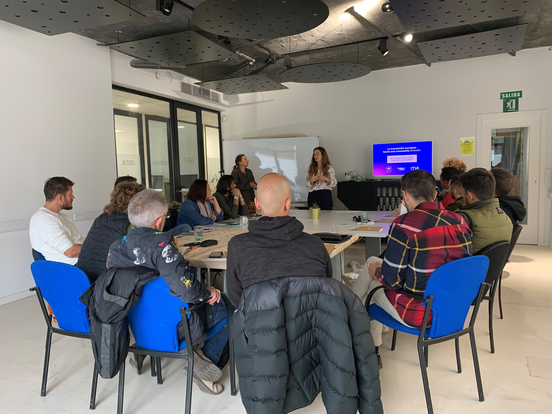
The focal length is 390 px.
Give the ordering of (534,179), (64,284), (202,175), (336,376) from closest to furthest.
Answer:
(336,376) → (64,284) → (534,179) → (202,175)

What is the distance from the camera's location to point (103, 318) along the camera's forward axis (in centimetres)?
185

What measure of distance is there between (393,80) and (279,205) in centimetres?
595

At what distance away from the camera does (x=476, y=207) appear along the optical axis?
8.30 feet

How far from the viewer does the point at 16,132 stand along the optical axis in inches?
165

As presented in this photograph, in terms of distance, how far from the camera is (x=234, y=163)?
7867 mm

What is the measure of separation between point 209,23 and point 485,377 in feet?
10.5

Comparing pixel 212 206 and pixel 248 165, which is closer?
pixel 212 206

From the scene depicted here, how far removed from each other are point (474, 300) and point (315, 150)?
415 cm

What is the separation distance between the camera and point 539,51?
6031 mm

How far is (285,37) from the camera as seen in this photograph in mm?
5293

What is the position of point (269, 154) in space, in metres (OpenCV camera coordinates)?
(-0.12, -1.02, 7.62)

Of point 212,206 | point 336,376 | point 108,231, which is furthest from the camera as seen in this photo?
point 212,206

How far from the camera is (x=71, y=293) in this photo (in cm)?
208

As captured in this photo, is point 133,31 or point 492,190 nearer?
point 492,190

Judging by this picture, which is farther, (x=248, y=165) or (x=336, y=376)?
(x=248, y=165)

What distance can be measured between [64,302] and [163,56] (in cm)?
309

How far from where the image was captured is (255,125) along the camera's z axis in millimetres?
8031

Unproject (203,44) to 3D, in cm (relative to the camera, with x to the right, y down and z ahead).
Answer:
(-73, -163, 393)

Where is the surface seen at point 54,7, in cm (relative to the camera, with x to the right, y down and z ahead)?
(-160, -144, 283)

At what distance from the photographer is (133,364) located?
103 inches

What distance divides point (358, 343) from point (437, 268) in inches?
22.6

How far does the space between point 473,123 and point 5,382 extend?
272 inches
